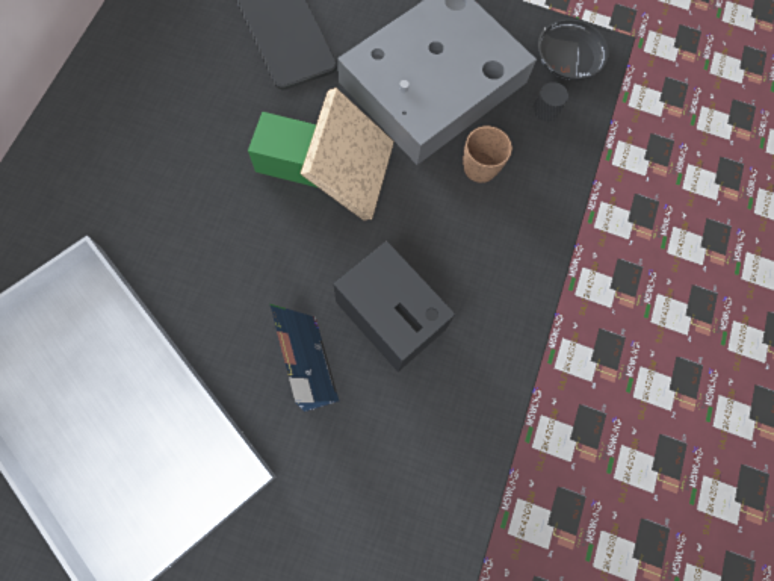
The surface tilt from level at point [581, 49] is 1°.
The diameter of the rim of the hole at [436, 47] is 0.7 inches.
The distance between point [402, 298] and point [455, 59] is 11.3 inches.
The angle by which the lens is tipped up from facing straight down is 17°.
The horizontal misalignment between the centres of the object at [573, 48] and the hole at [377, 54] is 9.2 inches.
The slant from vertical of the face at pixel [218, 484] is 90°.
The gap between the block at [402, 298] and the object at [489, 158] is 5.2 inches.
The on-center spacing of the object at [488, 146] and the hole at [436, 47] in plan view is 5.3 inches.
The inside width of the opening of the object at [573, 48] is 3.1 inches.
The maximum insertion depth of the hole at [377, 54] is 0.4 inches.
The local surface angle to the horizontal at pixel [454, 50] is 0°.
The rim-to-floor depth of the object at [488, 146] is 1.7 inches.
